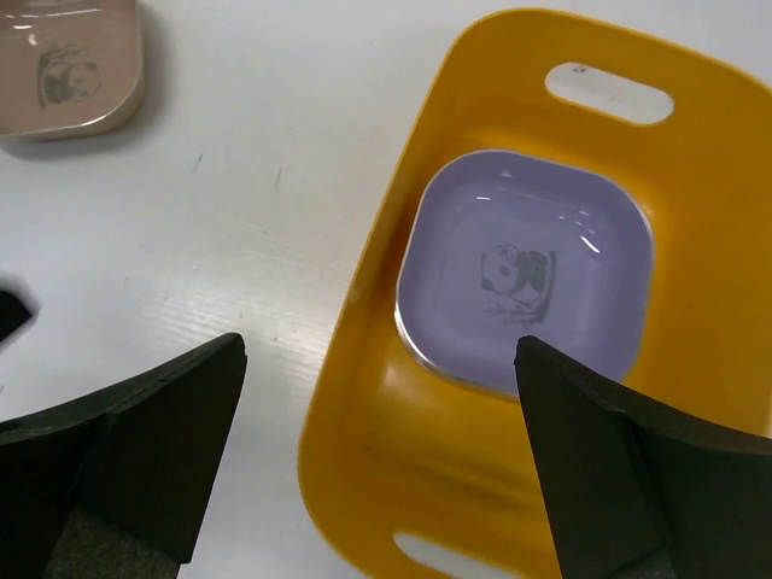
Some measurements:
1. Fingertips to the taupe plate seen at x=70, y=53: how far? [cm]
About 40.2 centimeters.
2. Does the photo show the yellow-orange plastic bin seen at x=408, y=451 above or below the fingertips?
Below.
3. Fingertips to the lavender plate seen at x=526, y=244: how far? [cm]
About 19.5 centimeters.
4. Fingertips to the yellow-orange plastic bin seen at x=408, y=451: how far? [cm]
About 19.7 centimeters.
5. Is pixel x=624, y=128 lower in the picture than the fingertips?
No.
